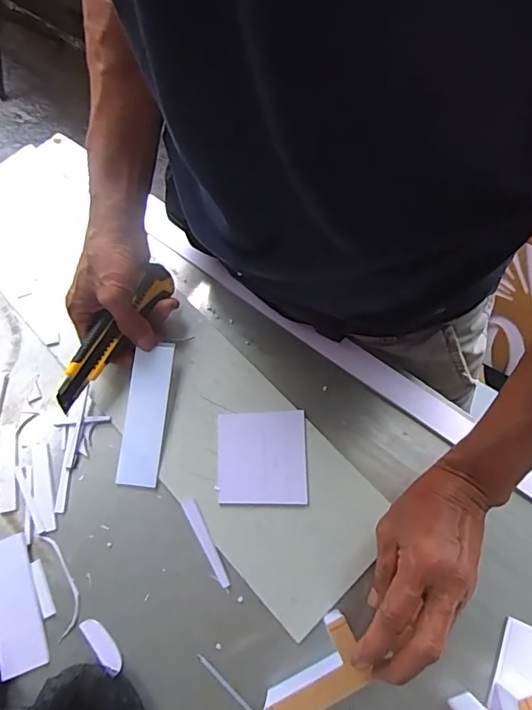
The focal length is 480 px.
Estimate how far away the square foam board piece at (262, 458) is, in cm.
44.6
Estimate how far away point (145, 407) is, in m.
0.456
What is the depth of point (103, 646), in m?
0.401
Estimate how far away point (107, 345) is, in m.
0.446
